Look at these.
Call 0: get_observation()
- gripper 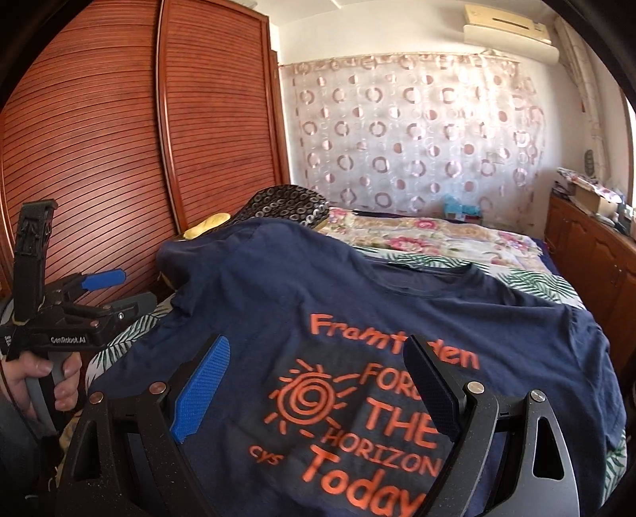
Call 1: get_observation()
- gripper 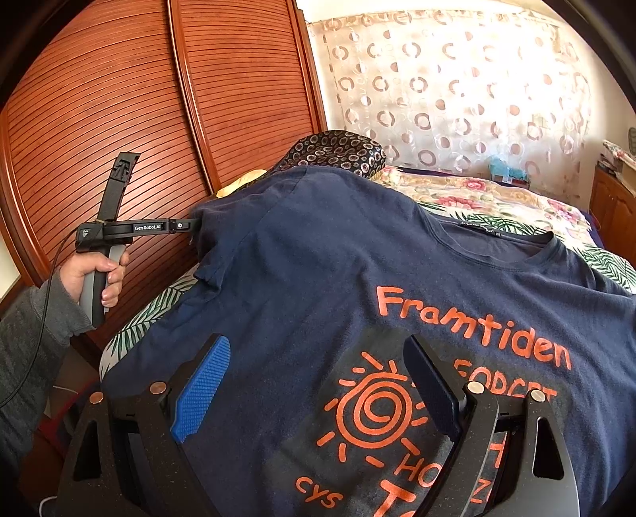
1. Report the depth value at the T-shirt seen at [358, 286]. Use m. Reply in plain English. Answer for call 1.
Its depth is about 0.26 meters.
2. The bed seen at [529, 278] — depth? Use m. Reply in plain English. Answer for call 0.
Close to 0.32 meters.
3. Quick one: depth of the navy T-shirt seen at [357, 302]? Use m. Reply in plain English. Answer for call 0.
Roughly 0.32 meters from the viewpoint.
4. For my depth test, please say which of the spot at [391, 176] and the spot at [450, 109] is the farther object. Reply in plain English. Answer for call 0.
The spot at [391, 176], by depth.
